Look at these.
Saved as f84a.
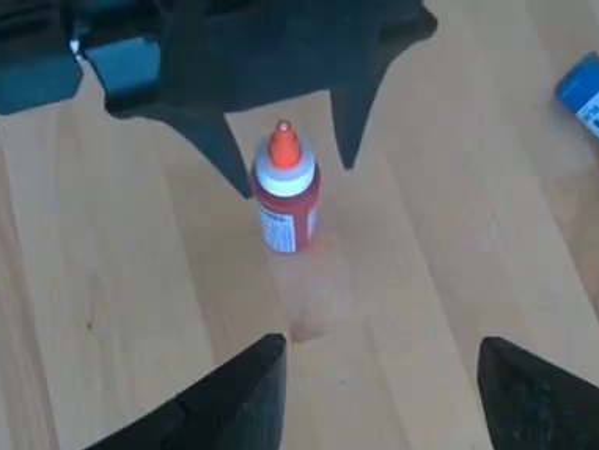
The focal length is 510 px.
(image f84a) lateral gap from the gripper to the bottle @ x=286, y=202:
left: 34 millimeters
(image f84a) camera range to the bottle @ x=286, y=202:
248 millimeters
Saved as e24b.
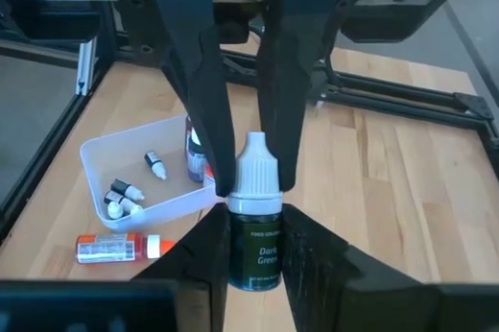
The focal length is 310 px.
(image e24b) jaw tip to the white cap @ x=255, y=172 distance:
22 millimeters
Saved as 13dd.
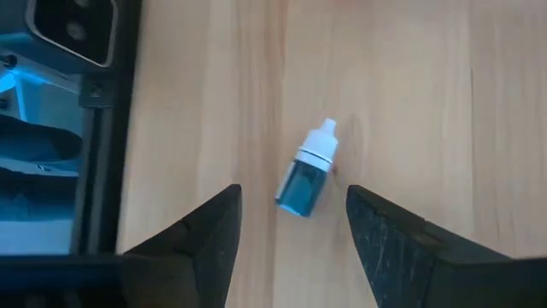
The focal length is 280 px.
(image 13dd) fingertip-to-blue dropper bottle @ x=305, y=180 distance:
21 millimeters
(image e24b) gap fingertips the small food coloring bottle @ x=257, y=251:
15 millimeters
